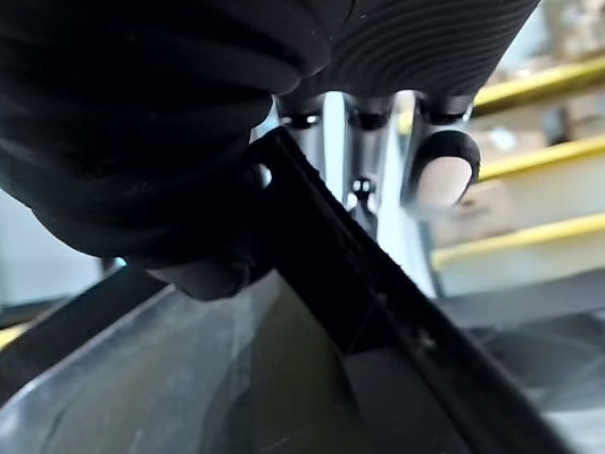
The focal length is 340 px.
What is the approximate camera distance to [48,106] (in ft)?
0.156

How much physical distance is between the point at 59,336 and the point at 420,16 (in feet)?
0.402

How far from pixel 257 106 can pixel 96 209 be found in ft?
0.114

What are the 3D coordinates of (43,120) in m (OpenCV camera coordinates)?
(-0.035, -0.015, 0.049)

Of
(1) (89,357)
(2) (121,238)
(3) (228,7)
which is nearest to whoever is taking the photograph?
(3) (228,7)

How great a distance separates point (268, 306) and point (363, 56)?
0.059m

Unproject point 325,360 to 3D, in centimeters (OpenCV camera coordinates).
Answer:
(0.5, 2.9, 7.4)

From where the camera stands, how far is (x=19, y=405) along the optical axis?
0.116 metres

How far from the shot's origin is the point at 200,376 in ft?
0.282

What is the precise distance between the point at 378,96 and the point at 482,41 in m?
0.030

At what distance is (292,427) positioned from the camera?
7.2 centimetres

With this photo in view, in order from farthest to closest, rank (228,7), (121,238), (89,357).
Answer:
1. (89,357)
2. (121,238)
3. (228,7)

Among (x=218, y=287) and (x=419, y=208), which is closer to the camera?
(x=218, y=287)

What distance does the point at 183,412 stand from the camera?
85mm

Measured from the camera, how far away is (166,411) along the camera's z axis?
3.43 inches

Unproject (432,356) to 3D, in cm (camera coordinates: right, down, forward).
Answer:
(1.9, 1.9, 4.9)

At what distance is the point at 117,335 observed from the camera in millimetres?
97

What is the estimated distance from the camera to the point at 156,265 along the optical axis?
0.246 ft

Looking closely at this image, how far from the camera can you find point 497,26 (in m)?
0.057

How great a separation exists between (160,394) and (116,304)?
0.028m

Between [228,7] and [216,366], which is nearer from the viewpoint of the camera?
[228,7]

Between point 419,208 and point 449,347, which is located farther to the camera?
point 419,208

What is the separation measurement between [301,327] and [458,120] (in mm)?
71
